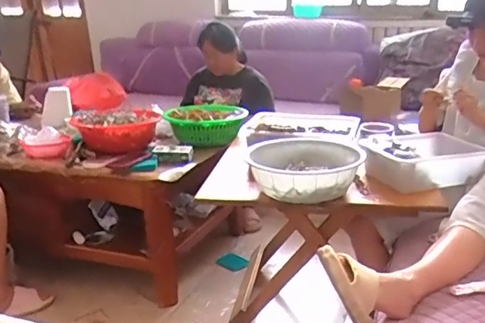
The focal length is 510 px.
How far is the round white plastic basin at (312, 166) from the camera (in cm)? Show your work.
Edge pixels: (244, 159), (365, 159)
Real size ≈ 33.8 cm
Size in the image = 365 - 244 = 121 px
Distance from the camera = focal length · real size / size in the image = 510 · 33.8 / 121 = 142.5 cm
